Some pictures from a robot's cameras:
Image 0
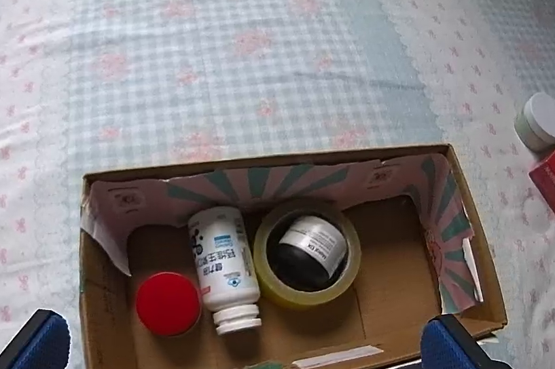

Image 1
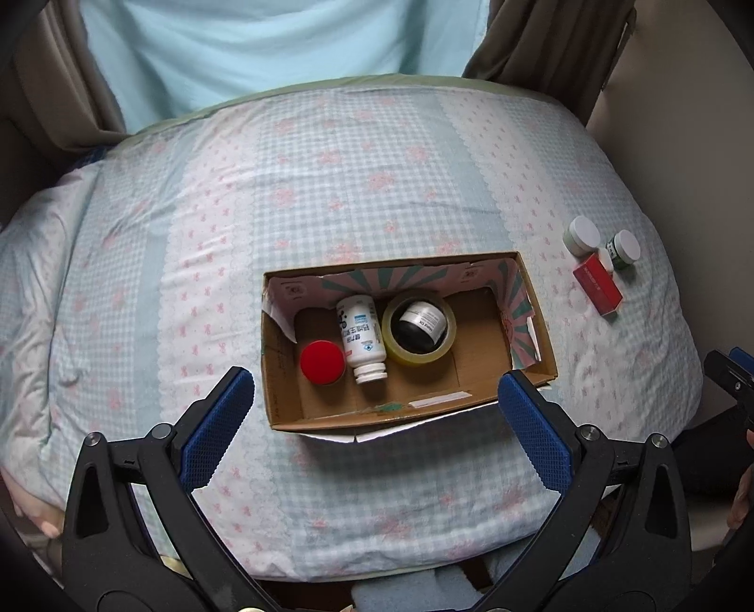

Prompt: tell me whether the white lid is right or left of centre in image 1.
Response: right

